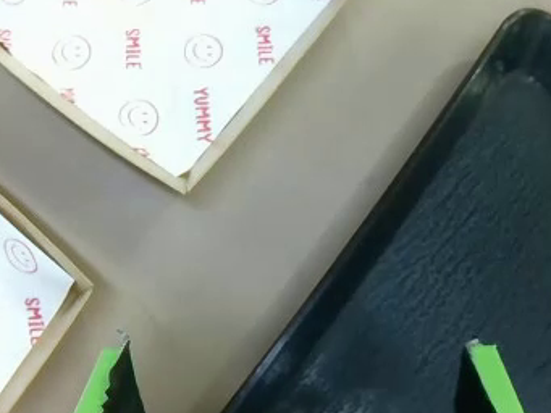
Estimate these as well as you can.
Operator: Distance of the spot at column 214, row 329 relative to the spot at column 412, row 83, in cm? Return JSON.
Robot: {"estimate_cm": 15.0}
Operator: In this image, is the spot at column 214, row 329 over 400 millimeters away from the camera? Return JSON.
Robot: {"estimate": false}
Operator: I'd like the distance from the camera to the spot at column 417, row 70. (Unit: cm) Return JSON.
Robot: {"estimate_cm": 27.8}
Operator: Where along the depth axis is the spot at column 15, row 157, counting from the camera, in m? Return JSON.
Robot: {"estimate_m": 0.248}
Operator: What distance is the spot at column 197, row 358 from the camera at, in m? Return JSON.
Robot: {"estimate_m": 0.245}
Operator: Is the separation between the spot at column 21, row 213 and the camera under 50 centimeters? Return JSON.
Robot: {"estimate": true}
